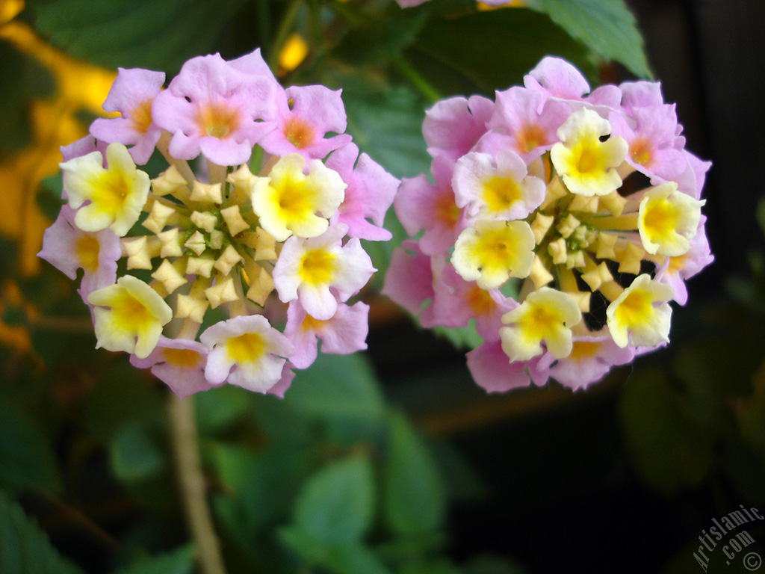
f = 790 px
Let me know the depth of the pink lantana flower located at (216, 110). Give it in millimeters. A rough figure will do. Don't use digits. Seventy-two millimetres
Please tell me the depth of the yellow lantana floret located at (296, 197) as seen from the camera. Give it in millimeters. A rough figure will do. Don't use digits. Seventy-one millimetres
what depth is the lantana flower cluster located at (220, 225) at
Give it in millimeters. A rough figure will do. Don't use digits. Seventy-six millimetres
